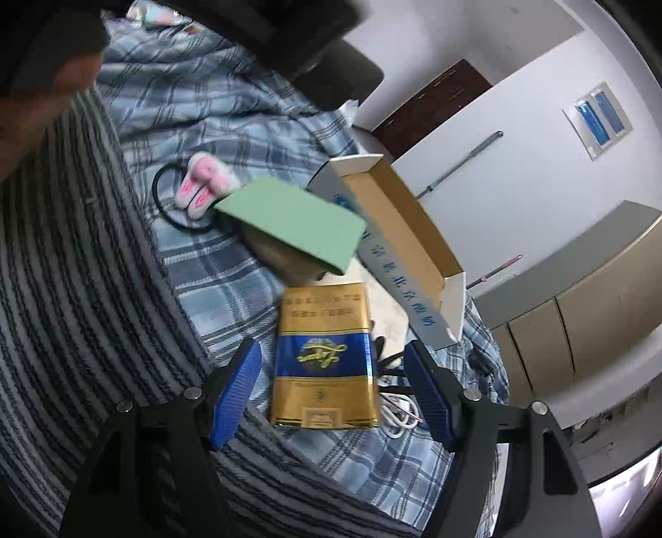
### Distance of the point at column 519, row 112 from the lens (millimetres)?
859 millimetres

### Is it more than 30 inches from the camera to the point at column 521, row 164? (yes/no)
yes

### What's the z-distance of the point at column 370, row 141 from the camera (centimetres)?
344.2 centimetres

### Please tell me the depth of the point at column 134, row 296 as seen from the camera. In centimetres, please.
8.2 centimetres

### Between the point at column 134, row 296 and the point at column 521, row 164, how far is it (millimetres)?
1544 millimetres

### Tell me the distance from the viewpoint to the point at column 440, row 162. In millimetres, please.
1218 millimetres

